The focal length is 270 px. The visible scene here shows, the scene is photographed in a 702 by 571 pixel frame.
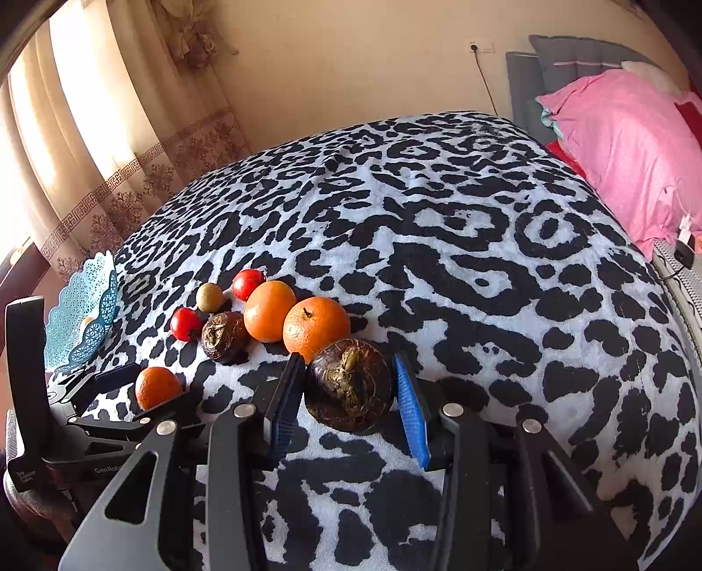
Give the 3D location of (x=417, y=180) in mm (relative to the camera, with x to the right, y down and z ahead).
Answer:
(70, -111, 253)

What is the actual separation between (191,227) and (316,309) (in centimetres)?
30.8

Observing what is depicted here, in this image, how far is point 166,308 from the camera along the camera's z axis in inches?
9.71

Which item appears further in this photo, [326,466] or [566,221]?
[566,221]

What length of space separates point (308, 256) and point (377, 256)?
0.06 metres

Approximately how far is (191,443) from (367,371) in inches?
2.84

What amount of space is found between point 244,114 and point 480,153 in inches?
65.57

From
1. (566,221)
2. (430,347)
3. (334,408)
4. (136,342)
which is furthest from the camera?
(136,342)

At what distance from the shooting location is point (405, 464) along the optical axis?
10.9 cm

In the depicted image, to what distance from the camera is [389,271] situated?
0.625ft

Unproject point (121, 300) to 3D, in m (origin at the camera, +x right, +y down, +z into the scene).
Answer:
(-0.339, 0.015, 0.298)

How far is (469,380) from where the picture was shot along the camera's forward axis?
127mm

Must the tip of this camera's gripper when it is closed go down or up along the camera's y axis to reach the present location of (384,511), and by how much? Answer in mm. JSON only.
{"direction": "down", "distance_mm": 68}

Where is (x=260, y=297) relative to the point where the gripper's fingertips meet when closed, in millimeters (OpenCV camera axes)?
(-58, -32, 39)

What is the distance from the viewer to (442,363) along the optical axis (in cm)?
13.8

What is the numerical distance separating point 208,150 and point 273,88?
54.8 centimetres

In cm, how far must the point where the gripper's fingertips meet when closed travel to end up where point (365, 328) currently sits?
4.1

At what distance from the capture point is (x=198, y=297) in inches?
8.32

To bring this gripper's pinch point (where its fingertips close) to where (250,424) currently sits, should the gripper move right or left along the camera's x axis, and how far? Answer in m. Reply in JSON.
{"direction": "left", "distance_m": 0.030}

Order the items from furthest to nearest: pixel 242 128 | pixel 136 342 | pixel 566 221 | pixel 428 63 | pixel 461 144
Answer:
pixel 242 128 → pixel 428 63 → pixel 461 144 → pixel 136 342 → pixel 566 221

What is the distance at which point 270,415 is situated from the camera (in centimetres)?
7.3

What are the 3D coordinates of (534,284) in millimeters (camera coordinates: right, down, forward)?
(123, -4, 148)

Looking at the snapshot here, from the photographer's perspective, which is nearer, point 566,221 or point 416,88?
point 566,221

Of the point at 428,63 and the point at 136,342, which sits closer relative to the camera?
the point at 136,342

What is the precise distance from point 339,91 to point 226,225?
1434mm

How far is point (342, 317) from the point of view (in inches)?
5.95

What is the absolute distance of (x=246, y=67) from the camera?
1123 mm
